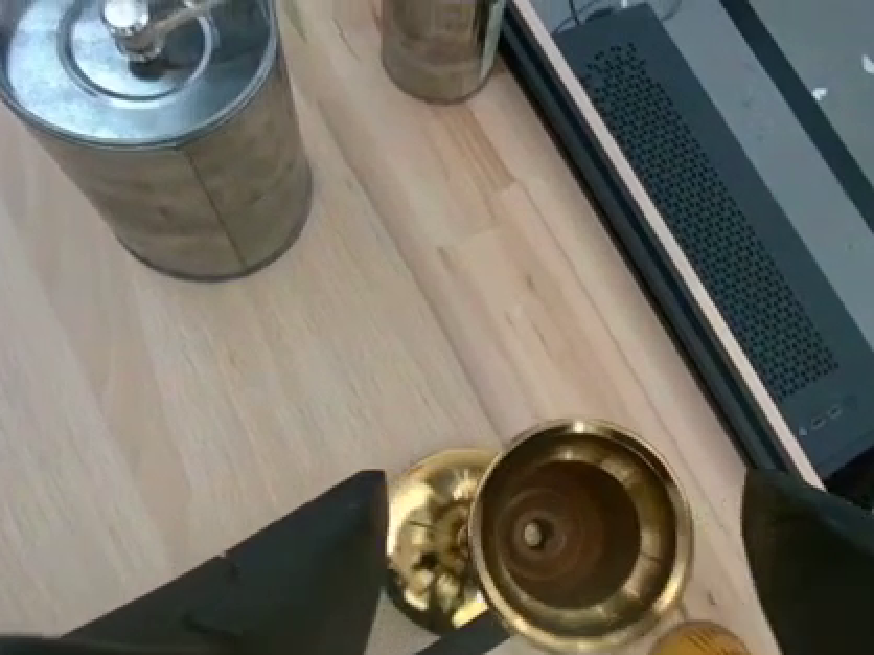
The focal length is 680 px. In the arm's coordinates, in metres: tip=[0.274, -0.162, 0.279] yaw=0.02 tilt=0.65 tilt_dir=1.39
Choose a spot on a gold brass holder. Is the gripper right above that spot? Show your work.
Gold brass holder: pixel (573, 538)
Going straight down, the gripper lands at: (570, 495)
Offset right in the picture: about -0.001 m
Offset up in the picture: about -0.007 m
Picture right, in the arm's axes = (cos(yaw), sin(yaw)) = (cos(0.02), sin(0.02)) = (1.000, 0.020)
Picture up, in the arm's axes = (-sin(yaw), cos(yaw)) = (-0.020, 1.000)
Move = offset right * picture right + offset up * picture up = -0.001 * (1.000, 0.020) + (-0.007) * (-0.020, 1.000) = (-0.001, -0.007) m
Target = tip + move = (0.274, -0.162) + (-0.001, -0.007) = (0.273, -0.169) m
Length of the move = sqrt((-0.001)^2 + (-0.007)^2) = 0.007 m
Lined up (within 0.02 m)? 0.007 < 0.02, so yes
